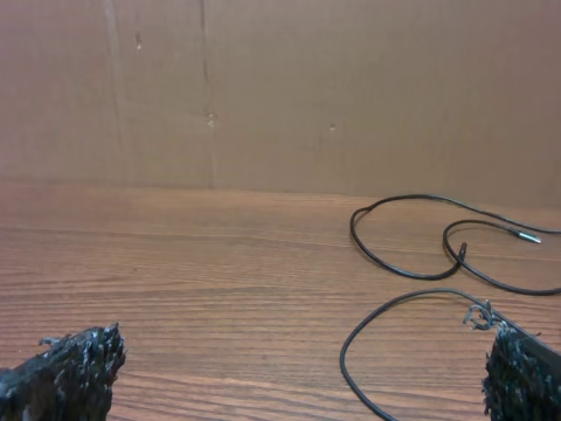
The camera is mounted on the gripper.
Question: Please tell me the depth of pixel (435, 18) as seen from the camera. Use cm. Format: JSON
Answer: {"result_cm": 50.4}

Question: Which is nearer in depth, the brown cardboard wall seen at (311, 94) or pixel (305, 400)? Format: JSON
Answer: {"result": "pixel (305, 400)"}

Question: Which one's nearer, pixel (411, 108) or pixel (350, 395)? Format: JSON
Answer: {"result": "pixel (350, 395)"}

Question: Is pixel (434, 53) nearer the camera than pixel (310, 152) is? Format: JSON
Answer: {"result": true}

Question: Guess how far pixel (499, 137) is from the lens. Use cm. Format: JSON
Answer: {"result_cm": 56.1}

